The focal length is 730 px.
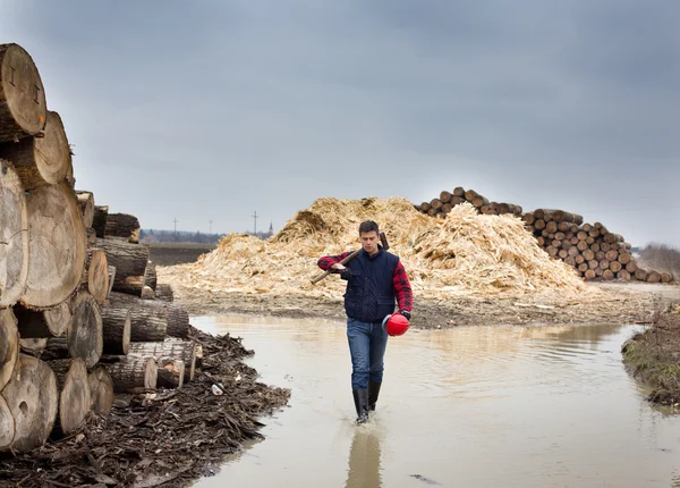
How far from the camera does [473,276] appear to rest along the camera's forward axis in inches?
848

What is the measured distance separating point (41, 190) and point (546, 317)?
13973 mm

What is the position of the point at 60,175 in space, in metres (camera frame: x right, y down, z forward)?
(-2.12, -0.52, 5.56)

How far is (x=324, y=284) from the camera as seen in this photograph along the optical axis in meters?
21.2

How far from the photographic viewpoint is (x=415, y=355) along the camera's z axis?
1137 centimetres

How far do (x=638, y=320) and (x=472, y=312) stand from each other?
377cm

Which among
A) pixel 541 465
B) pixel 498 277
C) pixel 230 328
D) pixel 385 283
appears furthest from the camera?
pixel 498 277

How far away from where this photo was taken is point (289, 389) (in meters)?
8.58

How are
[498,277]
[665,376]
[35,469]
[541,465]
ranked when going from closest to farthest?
[35,469]
[541,465]
[665,376]
[498,277]

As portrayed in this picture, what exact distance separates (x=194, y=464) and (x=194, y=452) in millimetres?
215

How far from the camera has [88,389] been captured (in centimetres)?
611

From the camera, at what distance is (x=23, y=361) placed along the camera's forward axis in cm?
515

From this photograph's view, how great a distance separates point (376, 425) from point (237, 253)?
19.7 metres

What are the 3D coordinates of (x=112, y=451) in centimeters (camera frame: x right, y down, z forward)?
(-172, 157, 554)

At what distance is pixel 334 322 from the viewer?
15539 millimetres

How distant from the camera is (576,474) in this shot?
18.9 ft

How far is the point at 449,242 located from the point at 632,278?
35.7 ft

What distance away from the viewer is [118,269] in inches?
349

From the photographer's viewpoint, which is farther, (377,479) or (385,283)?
(385,283)

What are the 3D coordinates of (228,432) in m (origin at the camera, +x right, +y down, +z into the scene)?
(-1.00, 1.69, 6.55)

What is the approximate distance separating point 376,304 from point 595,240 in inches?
995

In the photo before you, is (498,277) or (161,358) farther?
(498,277)

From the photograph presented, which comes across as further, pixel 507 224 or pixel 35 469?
pixel 507 224
